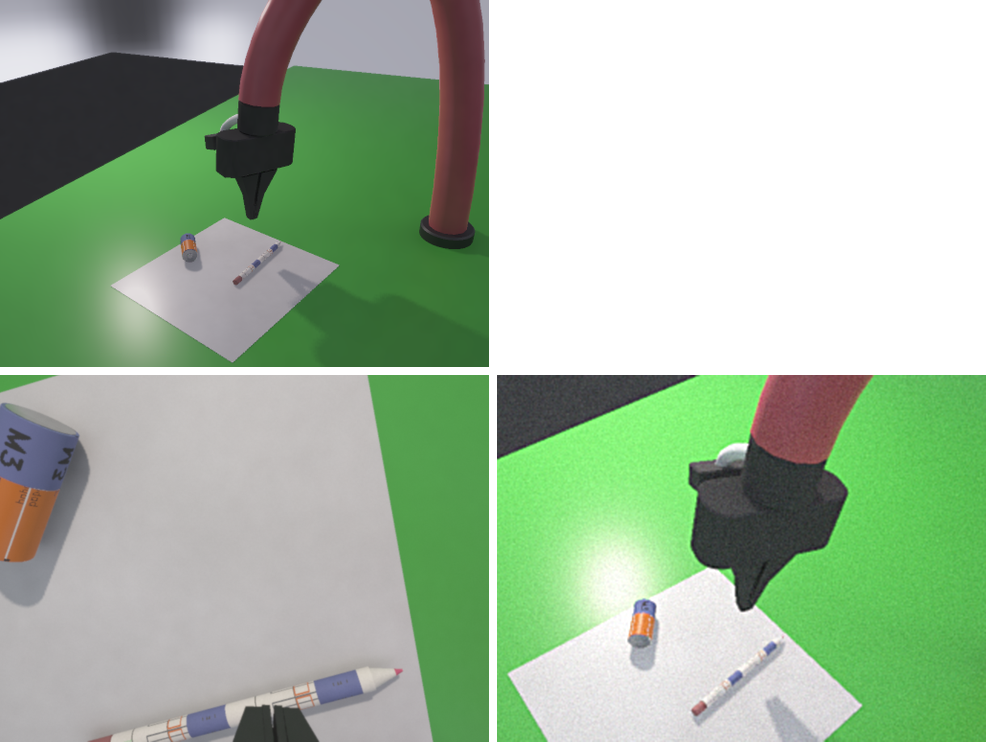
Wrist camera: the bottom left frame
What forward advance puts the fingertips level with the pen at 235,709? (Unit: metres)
0.056 metres in the pointing direction.

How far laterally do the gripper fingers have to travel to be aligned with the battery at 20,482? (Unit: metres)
It comes to 0.081 metres left.

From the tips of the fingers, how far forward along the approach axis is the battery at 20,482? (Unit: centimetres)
Close to 4.6 centimetres.

